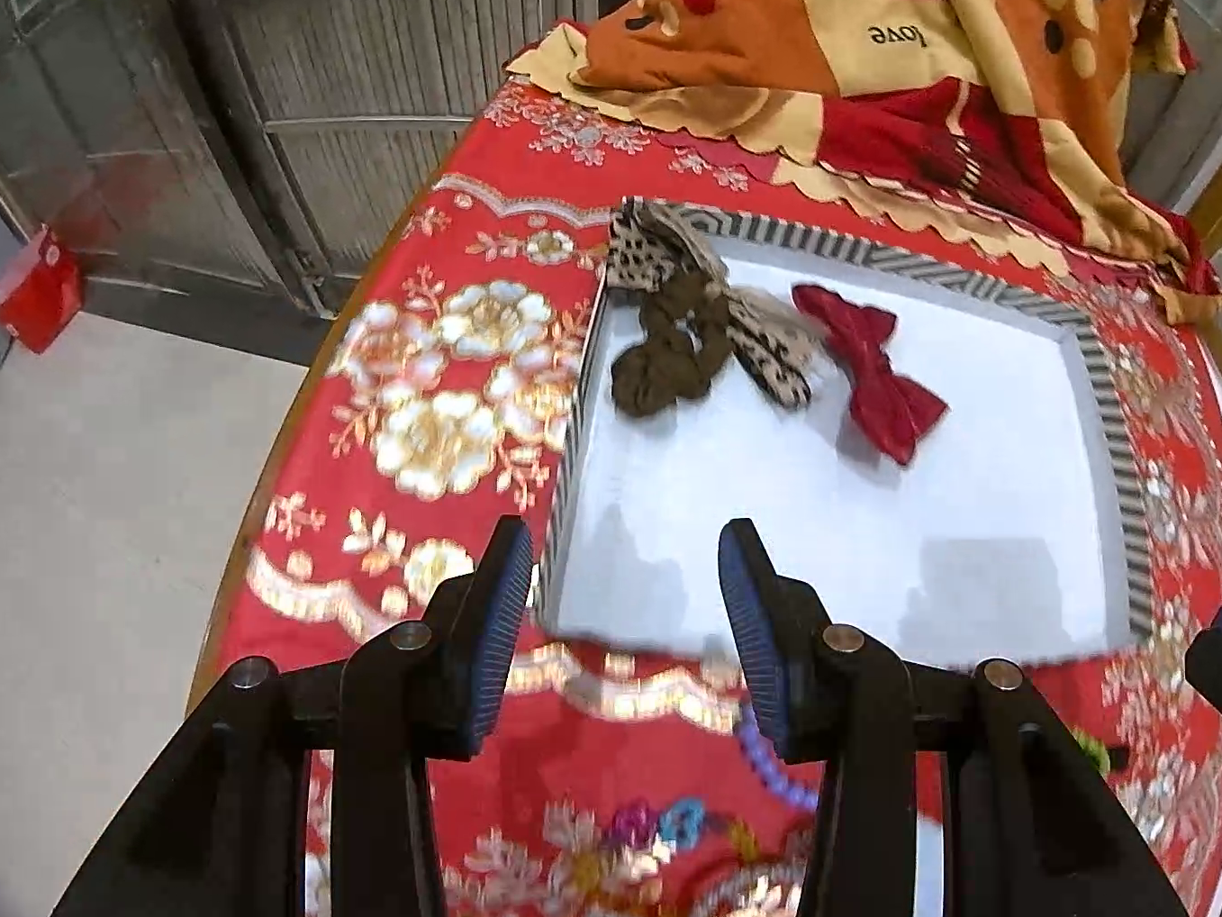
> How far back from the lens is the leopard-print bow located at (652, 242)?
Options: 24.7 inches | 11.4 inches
11.4 inches
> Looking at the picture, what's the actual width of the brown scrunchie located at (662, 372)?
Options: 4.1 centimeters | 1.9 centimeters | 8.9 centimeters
4.1 centimeters
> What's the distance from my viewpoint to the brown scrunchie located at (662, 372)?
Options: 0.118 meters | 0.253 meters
0.253 meters
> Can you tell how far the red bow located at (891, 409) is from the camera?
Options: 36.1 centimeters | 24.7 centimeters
24.7 centimeters
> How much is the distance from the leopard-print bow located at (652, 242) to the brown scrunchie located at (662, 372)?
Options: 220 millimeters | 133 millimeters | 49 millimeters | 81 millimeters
81 millimeters
